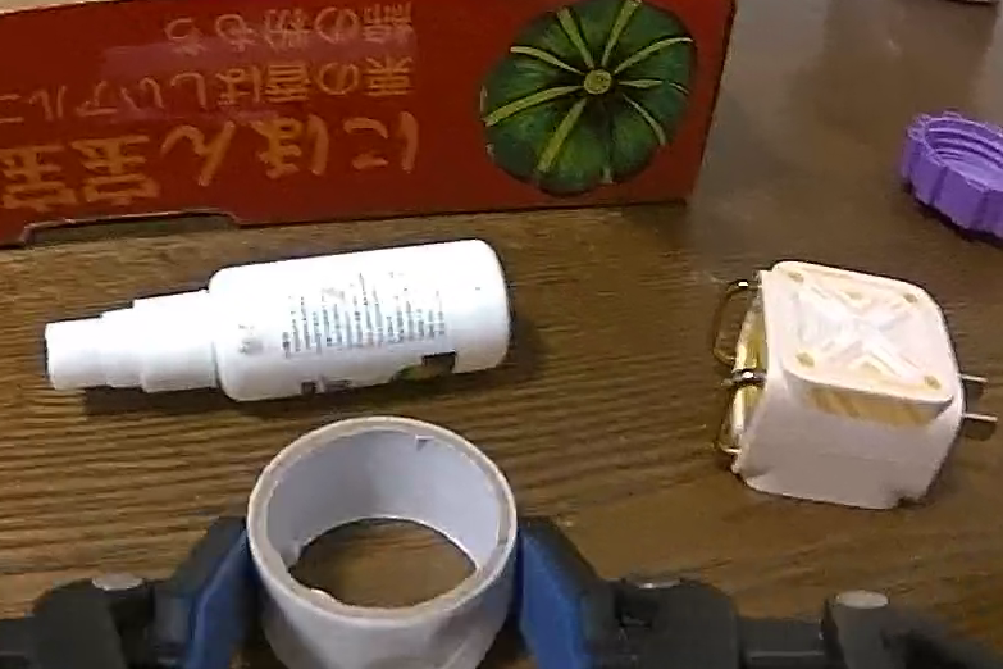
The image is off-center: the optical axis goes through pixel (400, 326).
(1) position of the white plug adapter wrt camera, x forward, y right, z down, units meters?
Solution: [0.165, 0.085, 0.018]
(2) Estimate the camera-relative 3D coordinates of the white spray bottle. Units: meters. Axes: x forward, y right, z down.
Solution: [0.189, -0.021, 0.004]
